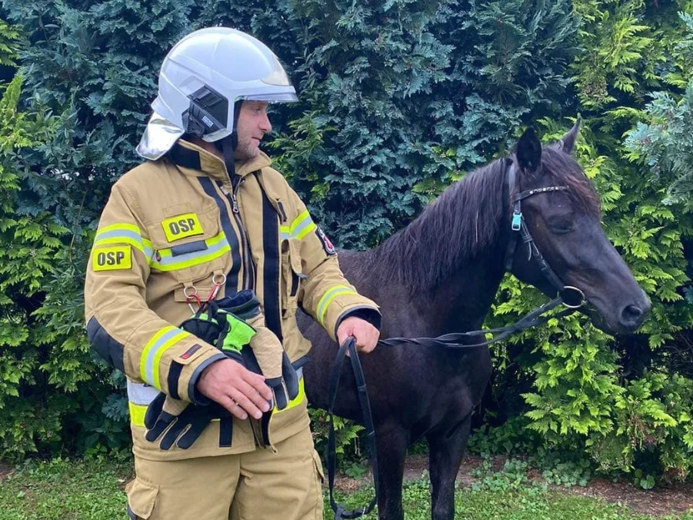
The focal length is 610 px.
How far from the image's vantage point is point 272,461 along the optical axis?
1904mm

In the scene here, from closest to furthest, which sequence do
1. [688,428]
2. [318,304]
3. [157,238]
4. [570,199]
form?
[157,238] < [318,304] < [570,199] < [688,428]

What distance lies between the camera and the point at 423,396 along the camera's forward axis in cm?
276

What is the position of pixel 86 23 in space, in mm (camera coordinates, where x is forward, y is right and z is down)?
(4036, -1700, -1547)

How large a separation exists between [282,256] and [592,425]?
9.44 feet

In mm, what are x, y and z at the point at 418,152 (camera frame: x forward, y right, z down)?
(4304, 502, -752)

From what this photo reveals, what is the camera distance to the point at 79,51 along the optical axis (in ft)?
13.3

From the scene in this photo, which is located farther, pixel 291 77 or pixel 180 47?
pixel 291 77

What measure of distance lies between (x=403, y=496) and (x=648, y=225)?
2.45 meters

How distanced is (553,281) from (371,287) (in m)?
0.87

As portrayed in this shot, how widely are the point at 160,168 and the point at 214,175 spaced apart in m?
0.16

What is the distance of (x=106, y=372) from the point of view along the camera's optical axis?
457cm

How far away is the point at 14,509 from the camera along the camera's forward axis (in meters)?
3.93

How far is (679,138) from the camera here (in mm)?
3642

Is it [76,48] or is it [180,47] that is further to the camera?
[76,48]

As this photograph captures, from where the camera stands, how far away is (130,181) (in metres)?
1.80

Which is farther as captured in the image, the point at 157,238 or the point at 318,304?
the point at 318,304

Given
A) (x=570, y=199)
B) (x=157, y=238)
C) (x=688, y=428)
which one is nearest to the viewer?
(x=157, y=238)

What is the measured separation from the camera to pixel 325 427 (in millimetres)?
4314

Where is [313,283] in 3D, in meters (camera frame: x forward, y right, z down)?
(2.16, -0.12, 0.08)

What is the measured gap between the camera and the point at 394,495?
2.80 meters

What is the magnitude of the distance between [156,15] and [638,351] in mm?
4065

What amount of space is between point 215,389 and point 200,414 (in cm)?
24
